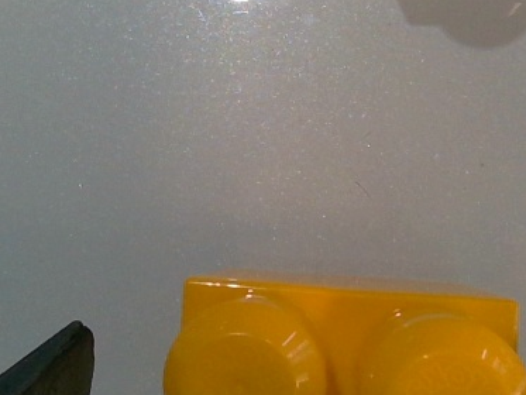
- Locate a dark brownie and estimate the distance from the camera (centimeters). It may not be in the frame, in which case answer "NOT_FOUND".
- NOT_FOUND
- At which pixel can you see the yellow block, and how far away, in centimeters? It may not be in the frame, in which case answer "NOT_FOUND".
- (347, 392), 9.7 centimeters
